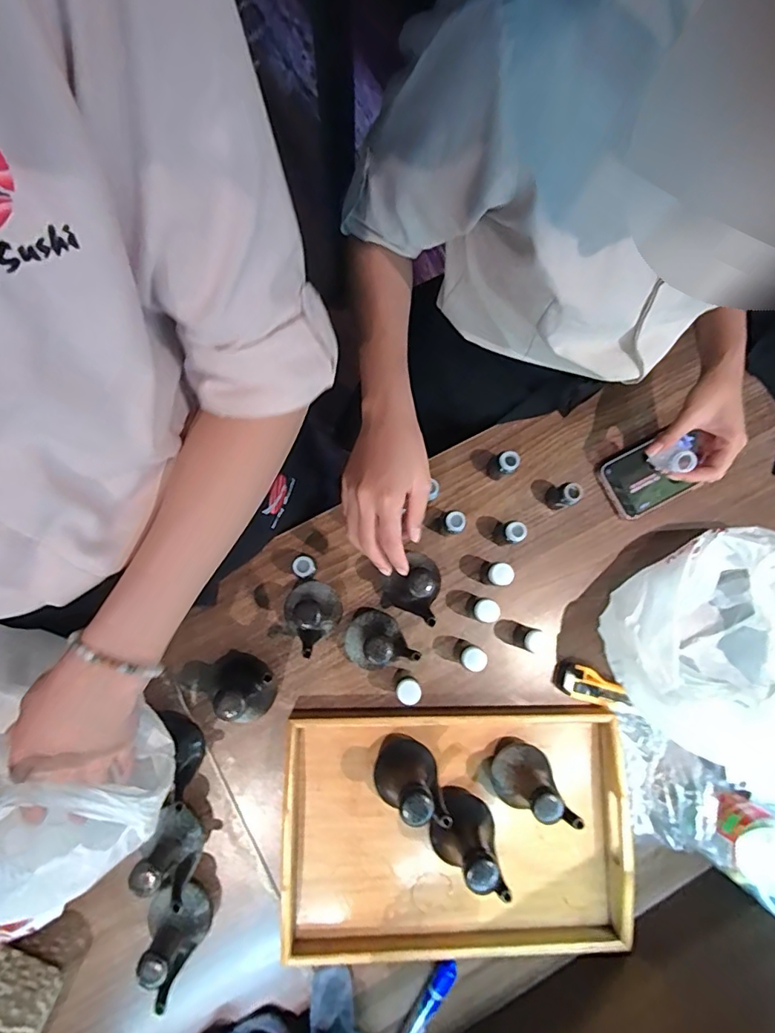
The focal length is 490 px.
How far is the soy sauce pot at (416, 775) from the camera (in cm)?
52.1
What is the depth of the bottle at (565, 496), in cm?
59.8
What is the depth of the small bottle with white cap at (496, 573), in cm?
58.8
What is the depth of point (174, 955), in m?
0.468
